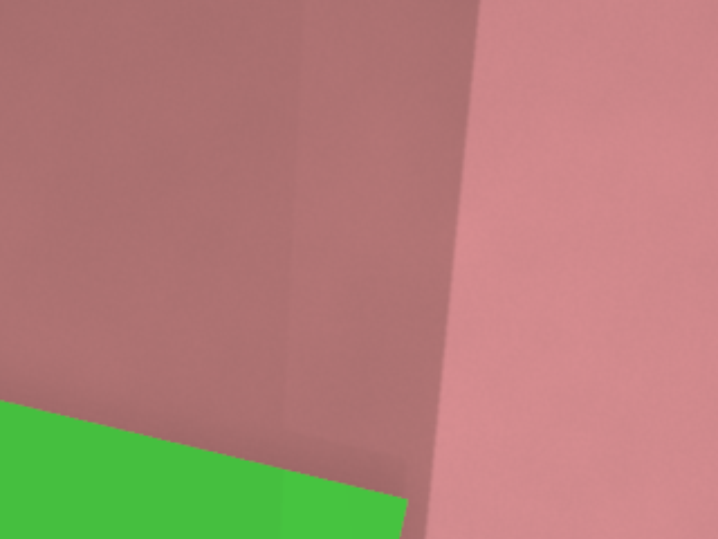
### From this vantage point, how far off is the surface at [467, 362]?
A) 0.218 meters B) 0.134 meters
A)

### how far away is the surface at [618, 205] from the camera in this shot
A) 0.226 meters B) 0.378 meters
A)

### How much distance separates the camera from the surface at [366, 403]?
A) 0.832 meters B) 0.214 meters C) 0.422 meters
B)

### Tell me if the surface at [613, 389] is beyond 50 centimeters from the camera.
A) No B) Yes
A)

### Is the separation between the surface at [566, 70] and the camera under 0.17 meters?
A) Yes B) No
B)

